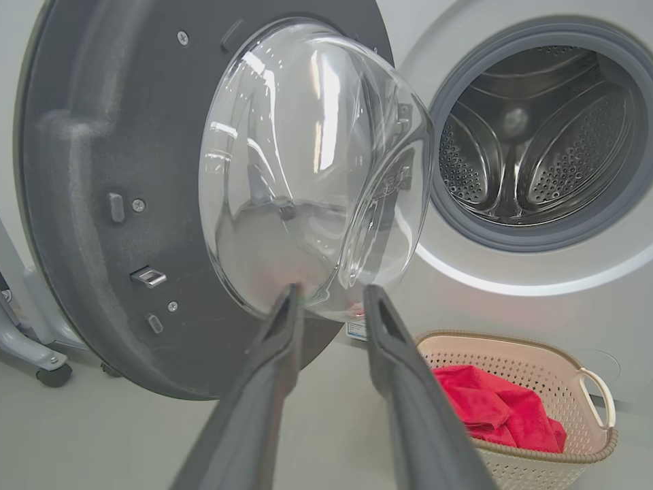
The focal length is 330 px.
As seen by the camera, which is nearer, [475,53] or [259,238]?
[259,238]

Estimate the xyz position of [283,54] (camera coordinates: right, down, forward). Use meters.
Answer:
(-0.031, -0.139, 0.242)

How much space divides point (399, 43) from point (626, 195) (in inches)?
15.43

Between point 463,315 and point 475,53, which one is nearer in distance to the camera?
point 475,53

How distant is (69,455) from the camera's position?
560 millimetres

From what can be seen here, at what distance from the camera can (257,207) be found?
0.231m

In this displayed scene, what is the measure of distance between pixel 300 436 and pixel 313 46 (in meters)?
0.588

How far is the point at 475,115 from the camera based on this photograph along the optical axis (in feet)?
2.588

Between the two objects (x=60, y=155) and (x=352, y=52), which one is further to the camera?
(x=352, y=52)

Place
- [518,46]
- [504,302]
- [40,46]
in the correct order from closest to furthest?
[40,46] → [518,46] → [504,302]

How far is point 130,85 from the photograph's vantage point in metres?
0.178

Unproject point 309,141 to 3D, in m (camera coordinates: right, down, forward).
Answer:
(-0.012, -0.074, 0.240)

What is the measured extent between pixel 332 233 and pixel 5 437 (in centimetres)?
75.3

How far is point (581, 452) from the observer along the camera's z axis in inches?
18.11

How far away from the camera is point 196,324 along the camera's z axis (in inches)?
10.03

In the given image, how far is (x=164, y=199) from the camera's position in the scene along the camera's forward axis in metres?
0.210

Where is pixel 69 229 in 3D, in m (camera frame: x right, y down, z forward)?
(-0.134, -0.008, 0.177)

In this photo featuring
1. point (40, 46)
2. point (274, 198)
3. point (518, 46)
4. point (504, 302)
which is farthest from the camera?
point (504, 302)

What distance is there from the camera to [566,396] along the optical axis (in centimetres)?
53.3

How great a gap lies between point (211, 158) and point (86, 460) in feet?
2.021

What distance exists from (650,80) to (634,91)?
2.5 centimetres

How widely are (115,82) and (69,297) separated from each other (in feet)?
0.400

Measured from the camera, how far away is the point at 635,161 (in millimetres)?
435
